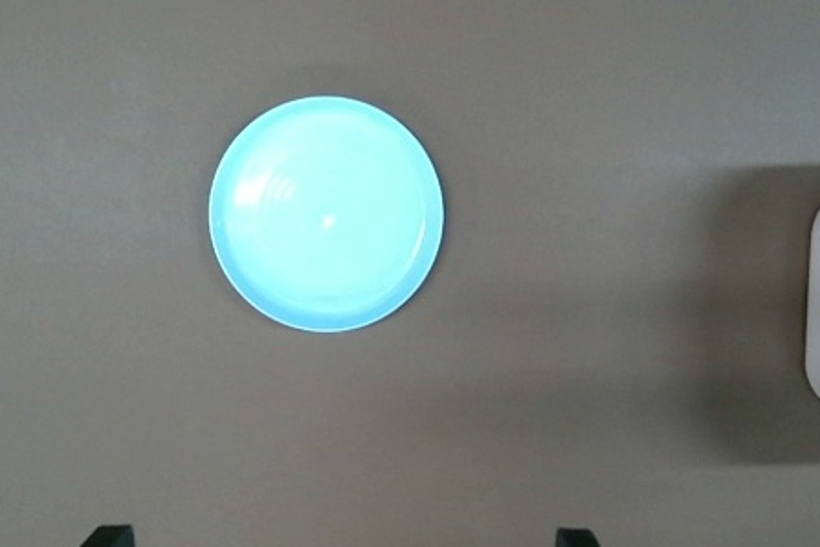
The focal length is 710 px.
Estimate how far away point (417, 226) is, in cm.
57.8
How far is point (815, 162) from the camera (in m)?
0.595
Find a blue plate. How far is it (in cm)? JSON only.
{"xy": [323, 204], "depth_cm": 57.6}
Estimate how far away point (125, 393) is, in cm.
59.1
